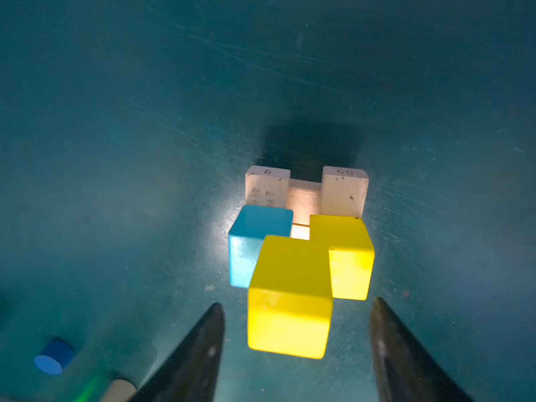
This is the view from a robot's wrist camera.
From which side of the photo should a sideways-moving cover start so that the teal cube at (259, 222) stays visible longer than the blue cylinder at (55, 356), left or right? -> left
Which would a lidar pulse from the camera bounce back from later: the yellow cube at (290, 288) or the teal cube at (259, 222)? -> the teal cube
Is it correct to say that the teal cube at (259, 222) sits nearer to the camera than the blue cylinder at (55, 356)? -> yes
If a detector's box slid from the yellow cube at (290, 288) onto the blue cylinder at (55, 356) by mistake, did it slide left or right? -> left
